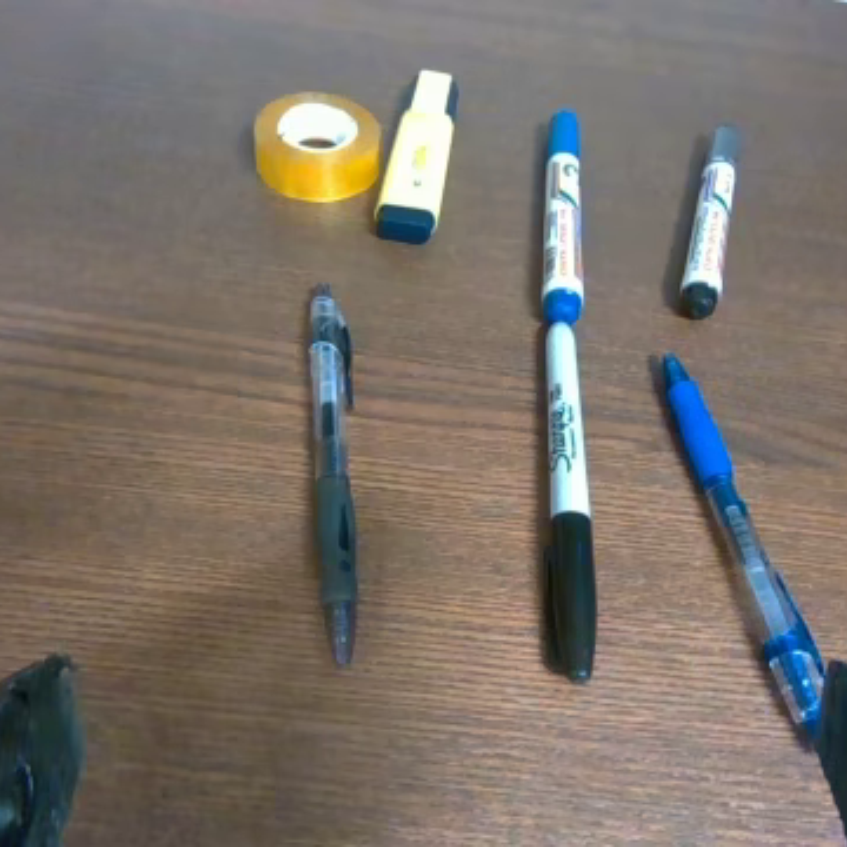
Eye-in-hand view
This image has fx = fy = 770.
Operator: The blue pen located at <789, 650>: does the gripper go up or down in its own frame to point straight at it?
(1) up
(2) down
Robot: 2
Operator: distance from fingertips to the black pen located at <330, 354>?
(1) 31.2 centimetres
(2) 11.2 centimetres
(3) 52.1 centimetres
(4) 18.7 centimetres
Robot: 4
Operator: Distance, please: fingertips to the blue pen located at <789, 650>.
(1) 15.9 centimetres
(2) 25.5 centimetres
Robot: 1
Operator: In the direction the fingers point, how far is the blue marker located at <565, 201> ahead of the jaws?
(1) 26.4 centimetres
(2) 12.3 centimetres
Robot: 1
